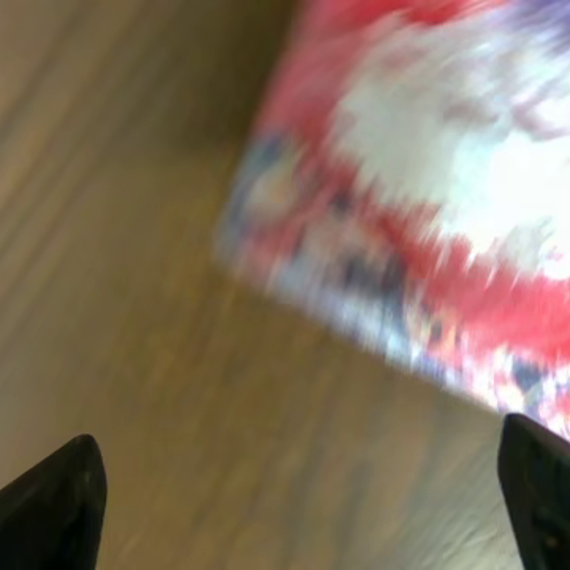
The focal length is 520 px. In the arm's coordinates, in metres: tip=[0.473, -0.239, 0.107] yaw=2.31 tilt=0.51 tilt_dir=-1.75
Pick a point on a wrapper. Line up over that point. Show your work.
Wrapper: pixel (510, 206)
Where the gripper would land: (379, 366)
Gap right in the image ≈ 0.041 m
Gap up in the image ≈ 0.052 m
Image right, in the arm's axes = (cos(yaw), sin(yaw)) = (cos(2.31), sin(2.31)) = (-0.674, 0.739)
Image up, in the arm's axes = (-sin(yaw), cos(yaw)) = (-0.739, -0.674)
Move = gap right * image right + gap up * image up = 0.041 * (-0.674, 0.739) + 0.052 * (-0.739, -0.674) = (-0.066, -0.005) m
Goal = tip + move = (0.473, -0.239) + (-0.066, -0.005) = (0.407, -0.244) m
Length of the move = sqrt((-0.066)^2 + (-0.005)^2) = 0.066 m
Already lined up (within 0.02 m)? 0.066 >= 0.02, so no
